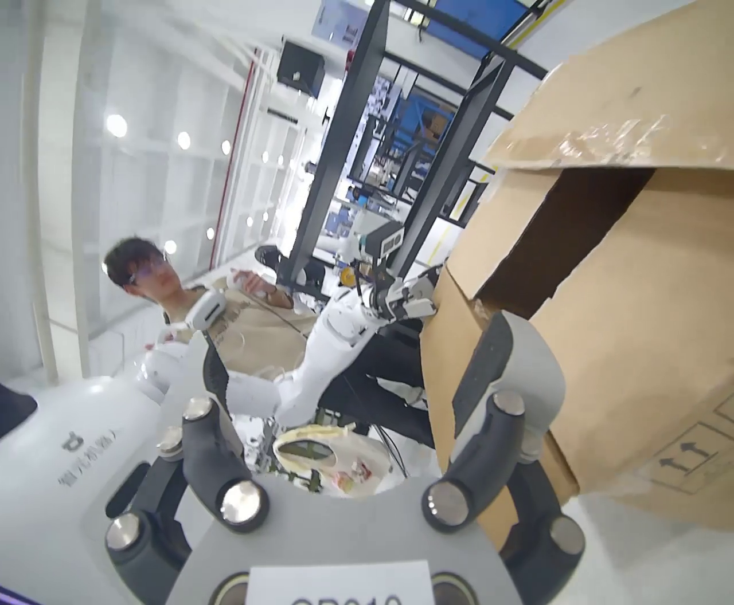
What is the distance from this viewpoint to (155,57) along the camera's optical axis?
3.074 m

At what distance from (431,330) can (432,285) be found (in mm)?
99

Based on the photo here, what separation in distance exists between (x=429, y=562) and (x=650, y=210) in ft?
0.649

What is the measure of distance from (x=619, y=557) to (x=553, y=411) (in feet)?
0.871

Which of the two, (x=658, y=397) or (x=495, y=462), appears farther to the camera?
(x=658, y=397)

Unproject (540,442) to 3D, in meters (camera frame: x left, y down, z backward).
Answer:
(-0.050, 0.039, -0.075)

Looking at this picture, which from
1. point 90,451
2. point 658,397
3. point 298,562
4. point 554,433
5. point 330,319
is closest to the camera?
point 298,562

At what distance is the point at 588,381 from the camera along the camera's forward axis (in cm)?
13.2

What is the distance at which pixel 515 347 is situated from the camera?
0.080 meters

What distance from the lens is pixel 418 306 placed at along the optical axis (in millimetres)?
375

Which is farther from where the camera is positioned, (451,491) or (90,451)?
(90,451)

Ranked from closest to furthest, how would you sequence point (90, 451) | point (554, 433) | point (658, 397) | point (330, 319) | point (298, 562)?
point (298, 562) < point (658, 397) < point (554, 433) < point (90, 451) < point (330, 319)

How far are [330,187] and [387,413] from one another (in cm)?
78.4

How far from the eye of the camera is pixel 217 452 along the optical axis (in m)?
0.068

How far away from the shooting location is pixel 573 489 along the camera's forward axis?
114 mm

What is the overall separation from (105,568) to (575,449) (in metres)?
0.401

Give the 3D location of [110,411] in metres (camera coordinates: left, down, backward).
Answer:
(0.313, 0.139, -0.336)

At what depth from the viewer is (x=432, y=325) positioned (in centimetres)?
36.4

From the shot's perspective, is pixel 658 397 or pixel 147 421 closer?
pixel 658 397

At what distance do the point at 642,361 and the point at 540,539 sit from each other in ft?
0.318

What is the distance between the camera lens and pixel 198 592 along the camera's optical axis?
45 mm

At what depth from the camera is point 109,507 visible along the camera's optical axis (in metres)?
0.268

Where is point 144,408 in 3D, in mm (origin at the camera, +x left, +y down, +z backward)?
(285, 142, -359)
